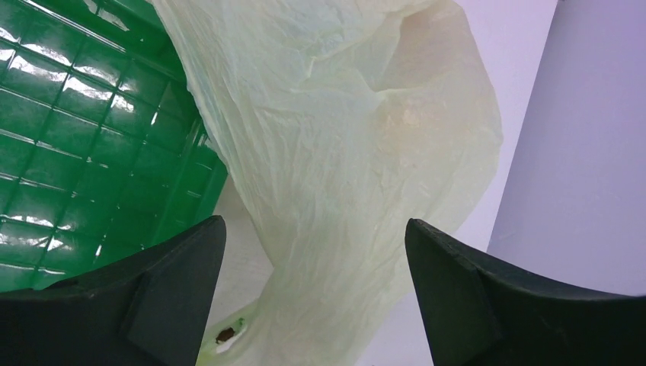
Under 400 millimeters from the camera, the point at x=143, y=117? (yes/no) Yes.
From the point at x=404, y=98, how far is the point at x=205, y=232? 178 millimeters.
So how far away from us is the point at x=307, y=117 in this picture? 178 millimeters.
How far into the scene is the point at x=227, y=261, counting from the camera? 295 millimeters.
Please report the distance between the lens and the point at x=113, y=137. 232 millimeters.
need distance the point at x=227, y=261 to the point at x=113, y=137 136 millimeters.
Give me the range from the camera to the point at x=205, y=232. 122 millimeters.
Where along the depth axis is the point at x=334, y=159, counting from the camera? 194 millimeters.
